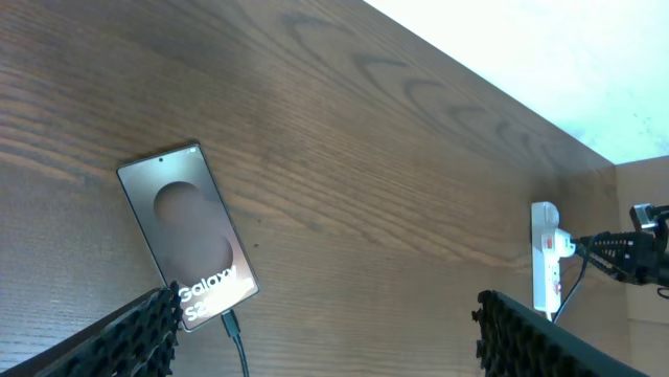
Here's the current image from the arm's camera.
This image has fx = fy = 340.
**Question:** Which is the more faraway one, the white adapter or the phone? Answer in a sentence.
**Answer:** Checking the white adapter against the phone, the farther from the camera turns out to be the white adapter.

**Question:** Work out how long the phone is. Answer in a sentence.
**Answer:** Lengthwise, the phone comes in at around 16.0 cm.

